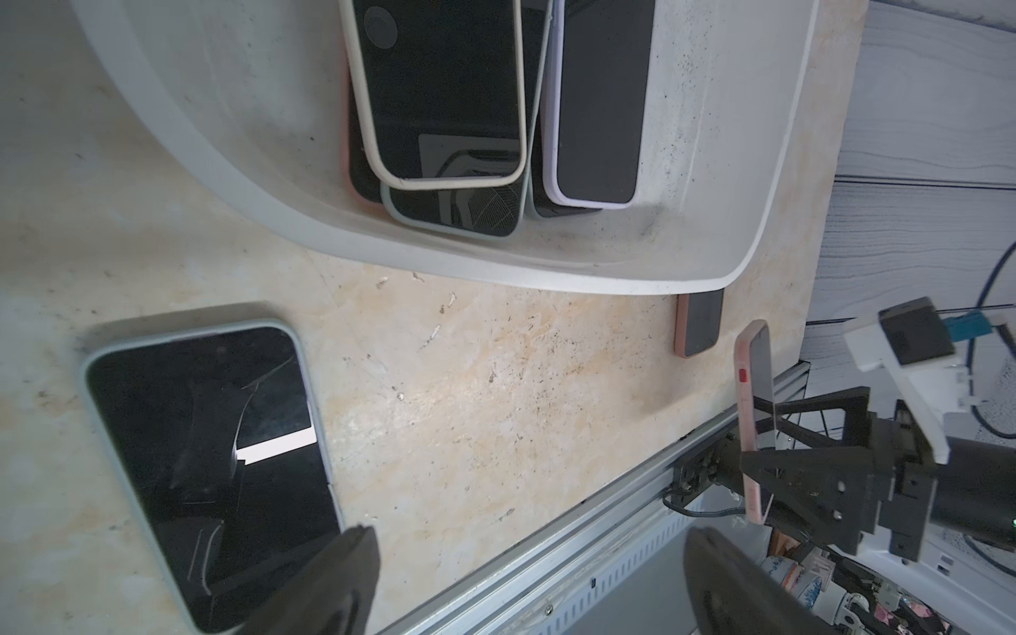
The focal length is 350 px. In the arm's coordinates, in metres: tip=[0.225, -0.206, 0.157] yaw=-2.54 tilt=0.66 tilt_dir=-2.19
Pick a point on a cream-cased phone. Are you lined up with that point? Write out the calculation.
Cream-cased phone: pixel (440, 93)
Spot straight below the gripper: (376, 373)
Gap right in the picture ≈ 0.026 m
Gap up in the picture ≈ 0.126 m
Picture right, in the arm's axes = (cos(yaw), sin(yaw)) = (cos(-2.54), sin(-2.54)) = (-0.824, -0.566)
Picture up, in the arm's axes = (-sin(yaw), cos(yaw)) = (0.566, -0.824)
Move = gap right · picture right + gap up · picture up = 0.026 · (-0.824, -0.566) + 0.126 · (0.566, -0.824) = (0.050, -0.119) m
Goal = tip + move = (0.225, -0.206) + (0.050, -0.119) = (0.275, -0.325) m
Length of the move = √(0.050² + (-0.119)²) = 0.129 m
Lined up (within 0.02 m)? 0.129 ≥ 0.02, so no
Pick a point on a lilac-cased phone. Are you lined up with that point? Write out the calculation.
Lilac-cased phone: pixel (599, 110)
Spot straight below the gripper: (376, 373)
Gap right in the picture ≈ 0.130 m
Gap up in the picture ≈ 0.139 m
Picture right, in the arm's axes = (cos(yaw), sin(yaw)) = (cos(-2.54), sin(-2.54)) = (-0.824, -0.566)
Picture up, in the arm's axes = (-sin(yaw), cos(yaw)) = (0.566, -0.824)
Move = gap right · picture right + gap up · picture up = 0.130 · (-0.824, -0.566) + 0.139 · (0.566, -0.824) = (-0.028, -0.188) m
Goal = tip + move = (0.225, -0.206) + (-0.028, -0.188) = (0.197, -0.394) m
Length of the move = √((-0.028)² + (-0.188)²) = 0.190 m
Lined up (within 0.02 m)? 0.190 ≥ 0.02, so no
